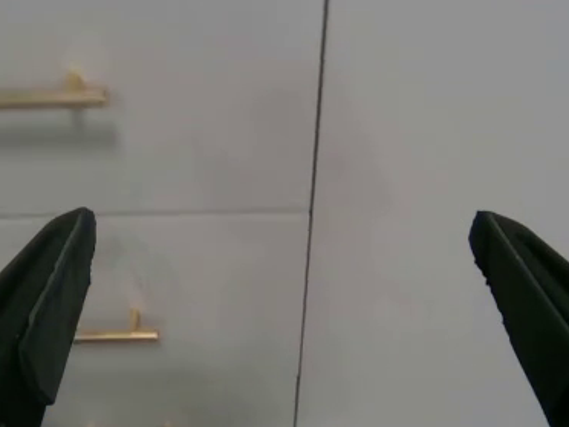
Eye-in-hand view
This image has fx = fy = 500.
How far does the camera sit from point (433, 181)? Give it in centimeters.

It's about 36.8 centimeters away.

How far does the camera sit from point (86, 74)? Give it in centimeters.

It's about 29.4 centimeters away.

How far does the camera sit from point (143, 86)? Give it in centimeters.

It's about 30.3 centimeters away.

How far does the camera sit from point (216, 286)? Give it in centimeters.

It's about 42.6 centimeters away.

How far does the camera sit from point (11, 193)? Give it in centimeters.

It's about 34.5 centimeters away.

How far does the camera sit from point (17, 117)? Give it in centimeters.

It's about 30.8 centimeters away.

